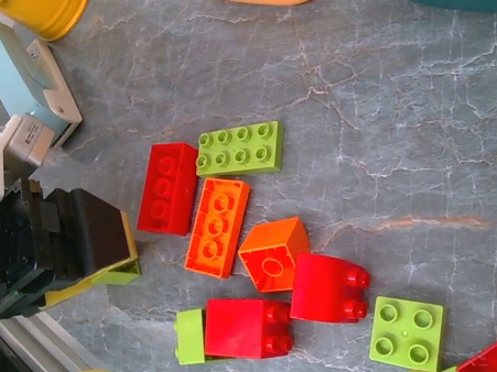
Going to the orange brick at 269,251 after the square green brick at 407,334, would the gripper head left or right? Left.
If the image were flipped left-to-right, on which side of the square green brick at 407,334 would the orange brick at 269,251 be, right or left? Right.
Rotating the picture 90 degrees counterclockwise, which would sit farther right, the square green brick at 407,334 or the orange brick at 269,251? The square green brick.
